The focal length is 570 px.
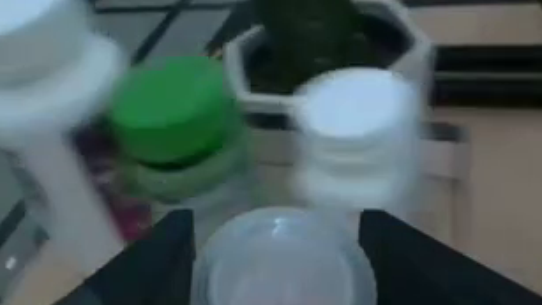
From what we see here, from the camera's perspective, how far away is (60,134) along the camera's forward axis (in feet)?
0.633

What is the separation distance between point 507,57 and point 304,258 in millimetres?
467

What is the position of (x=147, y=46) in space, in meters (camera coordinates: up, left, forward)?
(0.422, 0.495, 2.240)

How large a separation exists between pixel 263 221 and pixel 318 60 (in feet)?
0.861

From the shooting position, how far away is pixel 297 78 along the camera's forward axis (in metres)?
0.361

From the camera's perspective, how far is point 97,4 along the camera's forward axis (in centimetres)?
259.1

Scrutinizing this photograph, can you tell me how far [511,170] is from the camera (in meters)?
0.443

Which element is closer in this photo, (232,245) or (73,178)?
(232,245)

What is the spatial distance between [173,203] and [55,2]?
80 millimetres

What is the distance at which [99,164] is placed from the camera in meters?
0.206

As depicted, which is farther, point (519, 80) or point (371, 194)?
point (519, 80)

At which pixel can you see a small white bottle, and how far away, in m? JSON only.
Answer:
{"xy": [279, 297], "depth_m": 0.094}

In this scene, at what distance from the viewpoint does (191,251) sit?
93mm

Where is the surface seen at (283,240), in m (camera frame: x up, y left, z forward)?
(-0.015, -0.002, 0.099)

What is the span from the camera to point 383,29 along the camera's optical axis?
0.369 metres

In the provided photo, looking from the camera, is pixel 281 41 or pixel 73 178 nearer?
pixel 73 178

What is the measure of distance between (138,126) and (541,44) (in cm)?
44.1

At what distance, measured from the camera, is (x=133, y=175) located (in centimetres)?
20.3
